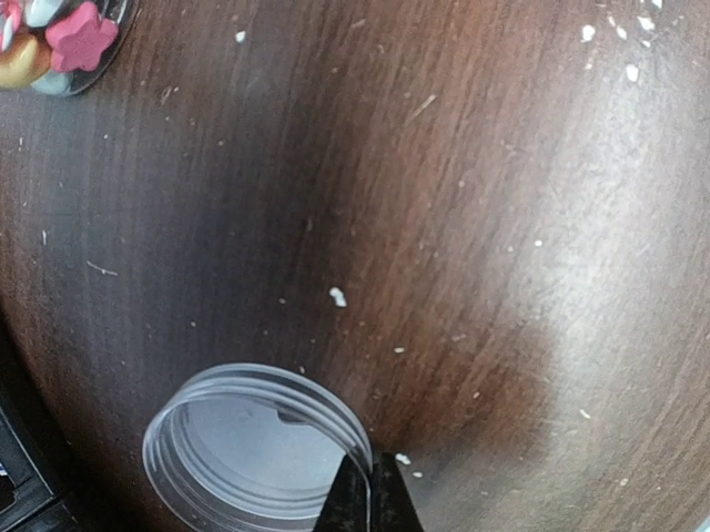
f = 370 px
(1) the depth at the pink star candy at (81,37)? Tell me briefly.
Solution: Maybe 0.072 metres.
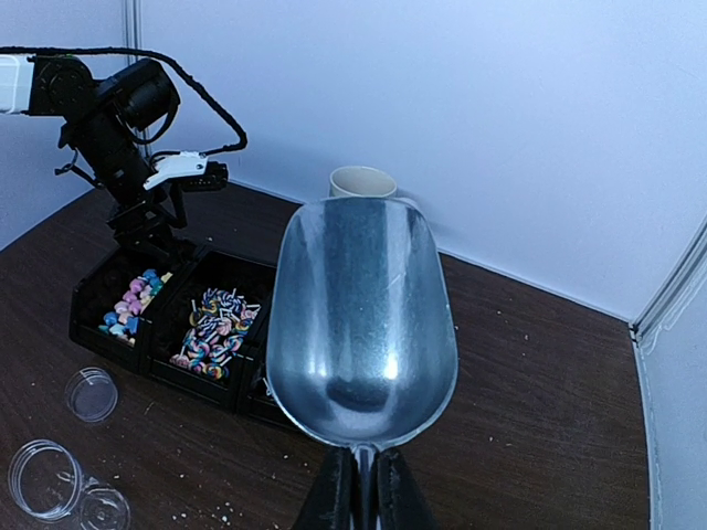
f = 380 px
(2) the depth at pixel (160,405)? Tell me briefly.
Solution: Maybe 0.356 metres.
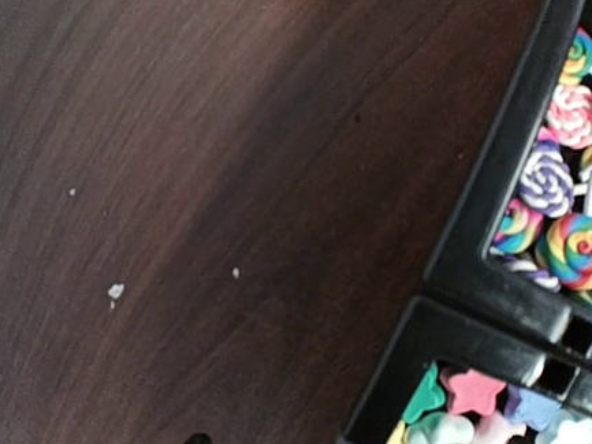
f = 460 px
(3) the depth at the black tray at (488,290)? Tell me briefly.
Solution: Maybe 0.081 metres.
